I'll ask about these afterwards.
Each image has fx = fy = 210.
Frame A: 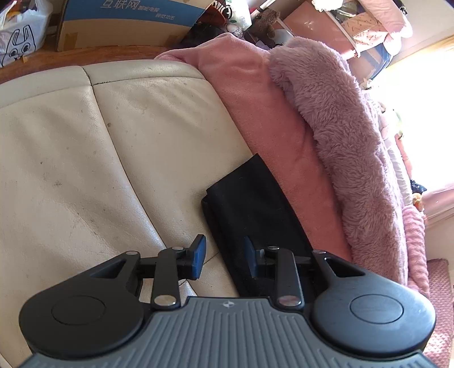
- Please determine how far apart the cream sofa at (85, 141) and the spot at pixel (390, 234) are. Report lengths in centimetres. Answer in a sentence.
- The distance from the cream sofa at (85, 141) to the spot at pixel (390, 234) is 42.0 cm.
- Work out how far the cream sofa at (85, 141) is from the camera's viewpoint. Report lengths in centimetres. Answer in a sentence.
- From the viewpoint of this photo, the cream sofa at (85, 141) is 14.4 cm away.
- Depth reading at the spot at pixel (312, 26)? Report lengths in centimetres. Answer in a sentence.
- In this image, the depth of the spot at pixel (312, 26) is roughly 112.5 cm.
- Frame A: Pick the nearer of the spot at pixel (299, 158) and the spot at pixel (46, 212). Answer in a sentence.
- Of the spot at pixel (299, 158) and the spot at pixel (46, 212), the one in front from the camera's view is the spot at pixel (46, 212).
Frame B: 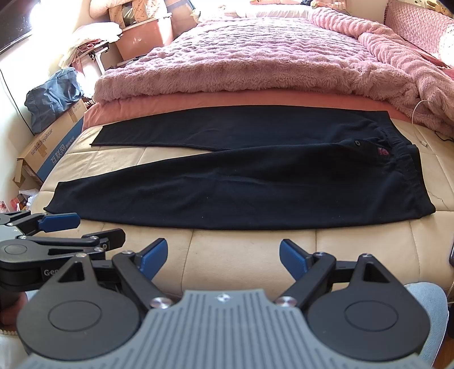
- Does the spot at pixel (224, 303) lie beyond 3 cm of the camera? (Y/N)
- Y
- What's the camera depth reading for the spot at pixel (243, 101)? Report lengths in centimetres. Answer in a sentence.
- The depth at the spot at pixel (243, 101) is 60.2 cm.
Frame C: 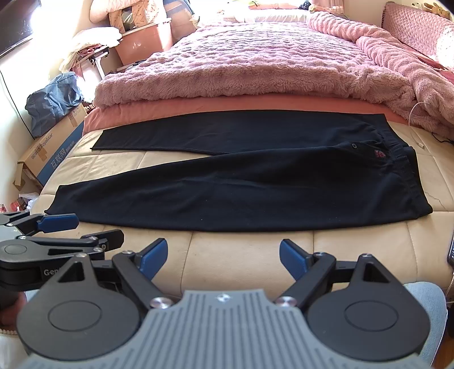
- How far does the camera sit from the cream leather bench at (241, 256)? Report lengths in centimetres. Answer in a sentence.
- The cream leather bench at (241, 256) is at a depth of 38.1 cm.
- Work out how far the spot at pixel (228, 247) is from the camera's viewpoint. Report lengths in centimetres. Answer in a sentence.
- The distance between the camera and the spot at pixel (228, 247) comes out to 39.5 cm.
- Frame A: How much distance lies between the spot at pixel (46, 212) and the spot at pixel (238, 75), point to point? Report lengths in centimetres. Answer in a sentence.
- Going straight from the spot at pixel (46, 212) to the spot at pixel (238, 75) covers 29.3 cm.
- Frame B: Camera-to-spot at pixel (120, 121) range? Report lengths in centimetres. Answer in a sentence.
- In camera coordinates, the spot at pixel (120, 121) has a depth of 65.7 cm.
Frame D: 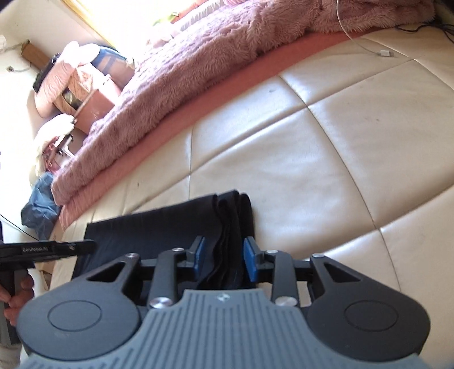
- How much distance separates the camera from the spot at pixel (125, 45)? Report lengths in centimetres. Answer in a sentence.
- The z-distance from the camera to the spot at pixel (125, 45) is 164.2 cm.
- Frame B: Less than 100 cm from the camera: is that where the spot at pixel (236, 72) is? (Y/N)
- Y
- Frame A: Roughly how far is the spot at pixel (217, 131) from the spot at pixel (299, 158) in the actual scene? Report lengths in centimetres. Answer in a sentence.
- The actual distance between the spot at pixel (217, 131) and the spot at pixel (299, 158) is close to 12.6 cm.
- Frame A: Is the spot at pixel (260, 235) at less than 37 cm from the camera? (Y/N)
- Y
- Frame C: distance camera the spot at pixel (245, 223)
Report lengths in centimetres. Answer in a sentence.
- The spot at pixel (245, 223) has a depth from the camera of 40.8 cm.
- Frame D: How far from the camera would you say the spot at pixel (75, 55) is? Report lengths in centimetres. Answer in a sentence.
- The z-distance from the camera to the spot at pixel (75, 55) is 122.9 cm.
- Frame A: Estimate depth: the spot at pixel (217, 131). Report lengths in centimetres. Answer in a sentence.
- The estimated depth of the spot at pixel (217, 131) from the camera is 25.0 cm.
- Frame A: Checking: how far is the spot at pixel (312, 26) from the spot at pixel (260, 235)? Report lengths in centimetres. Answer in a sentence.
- The spot at pixel (312, 26) and the spot at pixel (260, 235) are 171.2 cm apart.
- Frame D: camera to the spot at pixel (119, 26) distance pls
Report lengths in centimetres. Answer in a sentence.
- From where the picture was taken, the spot at pixel (119, 26) is about 145.2 cm away.
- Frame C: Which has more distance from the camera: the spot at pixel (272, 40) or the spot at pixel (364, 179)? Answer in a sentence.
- Of the spot at pixel (364, 179) and the spot at pixel (272, 40), the one sitting further away is the spot at pixel (272, 40).
